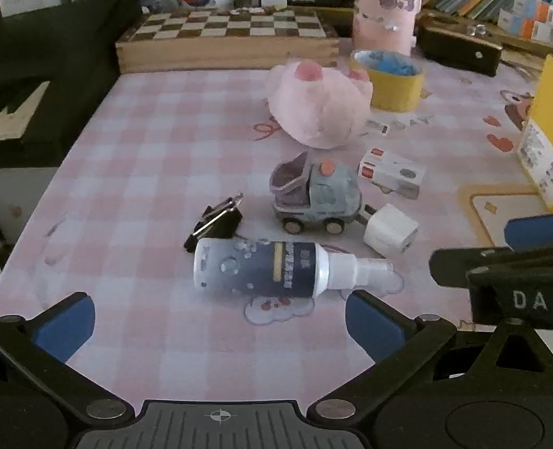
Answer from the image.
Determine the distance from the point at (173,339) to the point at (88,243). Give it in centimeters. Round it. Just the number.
10
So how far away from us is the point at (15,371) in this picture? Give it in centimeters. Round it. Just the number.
6
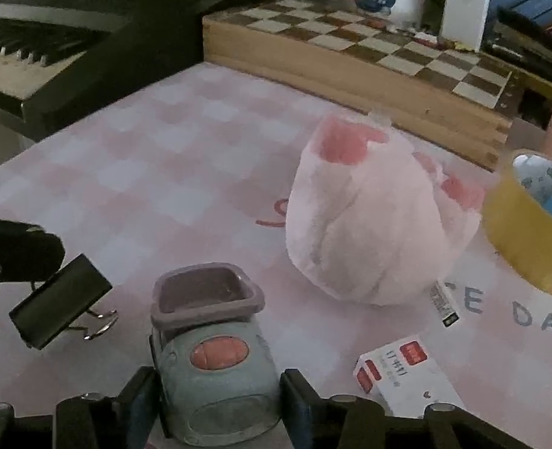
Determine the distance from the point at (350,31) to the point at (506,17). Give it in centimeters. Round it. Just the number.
19
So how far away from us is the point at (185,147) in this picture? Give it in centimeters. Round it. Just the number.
30
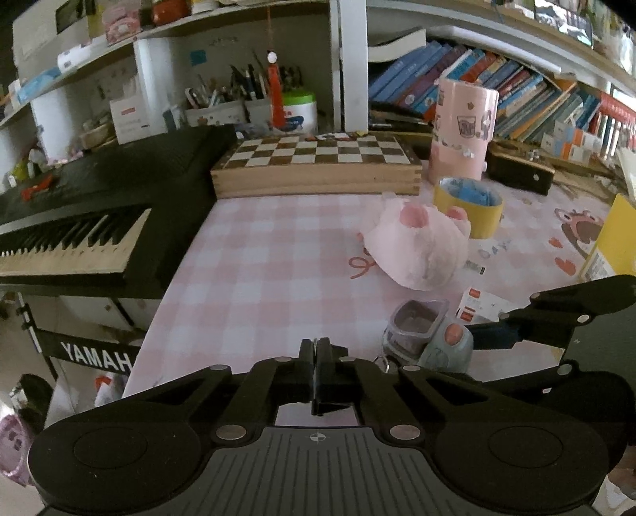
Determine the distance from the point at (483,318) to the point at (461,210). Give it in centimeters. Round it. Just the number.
9
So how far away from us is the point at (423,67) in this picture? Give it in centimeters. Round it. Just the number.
44
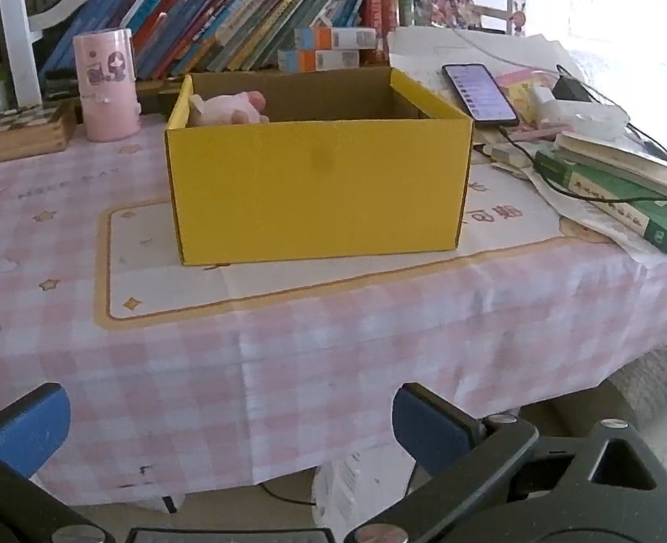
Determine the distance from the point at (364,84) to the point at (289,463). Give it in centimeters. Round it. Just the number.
41
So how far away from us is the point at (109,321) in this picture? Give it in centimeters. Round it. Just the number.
35
